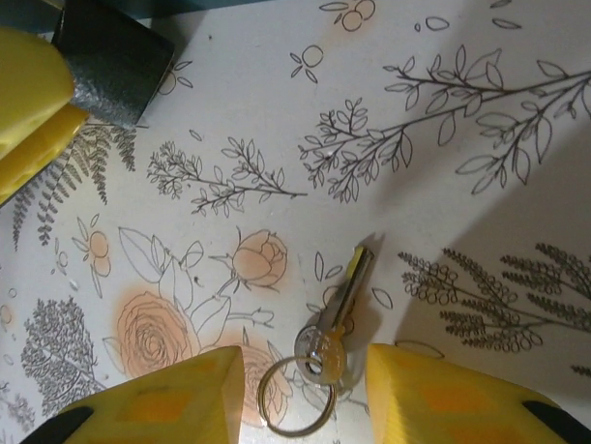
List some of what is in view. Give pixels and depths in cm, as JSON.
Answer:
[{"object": "key", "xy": [339, 303], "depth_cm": 10.0}, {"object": "padlock", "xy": [112, 49], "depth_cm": 10.4}, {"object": "flowered table", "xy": [472, 232], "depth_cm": 8.4}]

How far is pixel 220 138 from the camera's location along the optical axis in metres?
0.114

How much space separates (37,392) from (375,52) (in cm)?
20.0

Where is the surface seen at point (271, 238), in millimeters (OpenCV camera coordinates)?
(-7, 5, 108)

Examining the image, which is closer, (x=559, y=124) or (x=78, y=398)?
(x=559, y=124)

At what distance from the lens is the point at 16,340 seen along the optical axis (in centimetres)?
17.8

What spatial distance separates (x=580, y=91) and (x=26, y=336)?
221 mm

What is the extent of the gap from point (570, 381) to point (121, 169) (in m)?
0.143

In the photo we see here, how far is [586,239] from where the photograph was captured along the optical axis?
0.074 m

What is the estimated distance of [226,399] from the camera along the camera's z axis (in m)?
0.076

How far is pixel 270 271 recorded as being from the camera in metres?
0.109

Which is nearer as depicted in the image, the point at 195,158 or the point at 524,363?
the point at 524,363

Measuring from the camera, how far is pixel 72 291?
15.5 centimetres

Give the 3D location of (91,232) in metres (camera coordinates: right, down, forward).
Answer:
(-0.079, 0.004, 0.146)

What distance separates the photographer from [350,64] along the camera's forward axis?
94 mm

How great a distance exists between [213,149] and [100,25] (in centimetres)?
4.4

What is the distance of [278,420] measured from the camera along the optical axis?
112mm

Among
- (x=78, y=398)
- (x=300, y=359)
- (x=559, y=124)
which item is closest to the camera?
(x=559, y=124)
